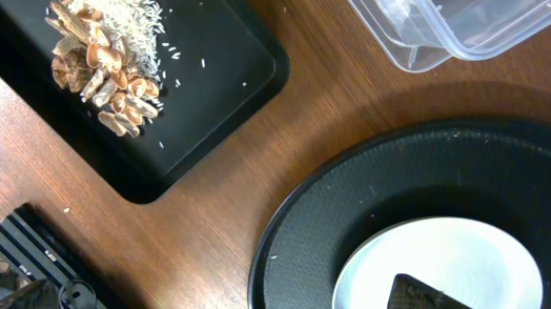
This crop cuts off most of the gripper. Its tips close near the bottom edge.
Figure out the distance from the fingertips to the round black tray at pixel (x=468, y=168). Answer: About 30.0 cm.
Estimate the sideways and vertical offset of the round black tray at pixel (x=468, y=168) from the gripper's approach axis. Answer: 21.5 cm right, 5.6 cm down.
